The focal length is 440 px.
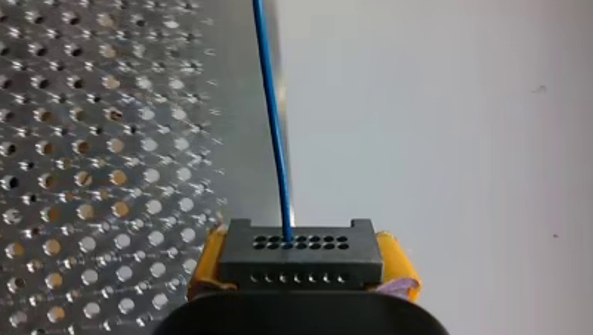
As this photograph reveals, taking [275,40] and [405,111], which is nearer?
[275,40]

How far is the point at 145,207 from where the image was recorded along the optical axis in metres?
0.283

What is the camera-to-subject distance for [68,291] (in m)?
0.267

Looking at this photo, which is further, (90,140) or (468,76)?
(468,76)

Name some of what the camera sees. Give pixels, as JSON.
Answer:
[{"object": "blue cable", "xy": [274, 124]}, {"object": "connector", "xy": [299, 256]}]

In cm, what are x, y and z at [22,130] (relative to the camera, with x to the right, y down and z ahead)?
(-16.4, -2.2, 26.8)

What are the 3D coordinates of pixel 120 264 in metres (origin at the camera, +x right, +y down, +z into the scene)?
(-0.110, 0.061, 0.276)

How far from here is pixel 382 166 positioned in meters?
0.333

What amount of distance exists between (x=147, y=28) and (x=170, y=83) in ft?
0.124

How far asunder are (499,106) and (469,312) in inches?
6.51

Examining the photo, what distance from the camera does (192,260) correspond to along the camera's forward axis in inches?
11.34

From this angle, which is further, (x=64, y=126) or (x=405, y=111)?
(x=405, y=111)

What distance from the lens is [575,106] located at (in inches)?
15.24

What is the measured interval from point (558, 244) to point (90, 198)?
36.0 centimetres

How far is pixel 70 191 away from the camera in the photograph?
272 mm

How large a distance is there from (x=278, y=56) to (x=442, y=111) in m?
0.136

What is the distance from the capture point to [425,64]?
34.9 centimetres

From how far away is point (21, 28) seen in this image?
272 millimetres
